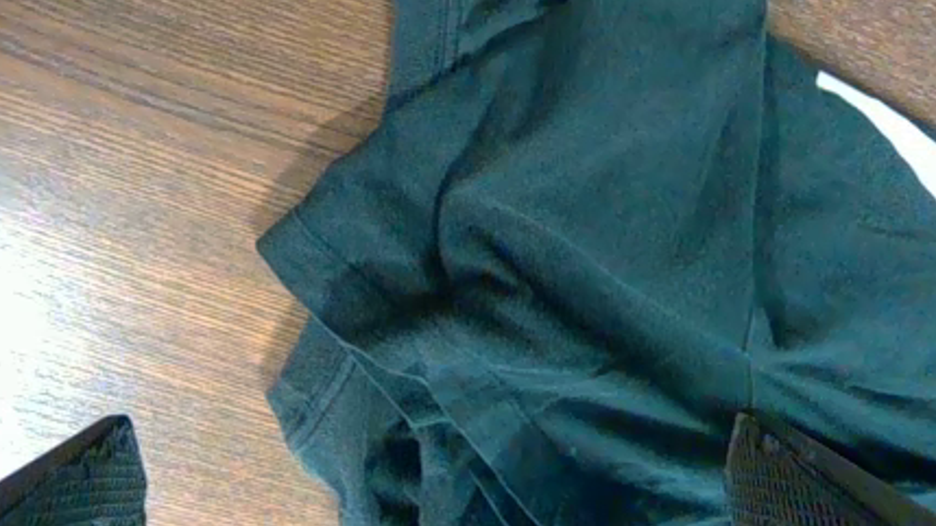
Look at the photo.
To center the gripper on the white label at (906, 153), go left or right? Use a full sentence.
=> To center on the white label at (906, 153), the arm must translate right.
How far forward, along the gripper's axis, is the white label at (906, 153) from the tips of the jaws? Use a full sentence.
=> The approach-axis offset between the TCP and the white label at (906, 153) is 18.4 cm.
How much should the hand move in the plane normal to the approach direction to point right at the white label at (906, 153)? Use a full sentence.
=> In the end effector's frame, pointing the fingers straight at the white label at (906, 153) calls for a shift of 18.2 cm right and 3.2 cm down.
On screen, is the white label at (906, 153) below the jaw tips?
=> No.
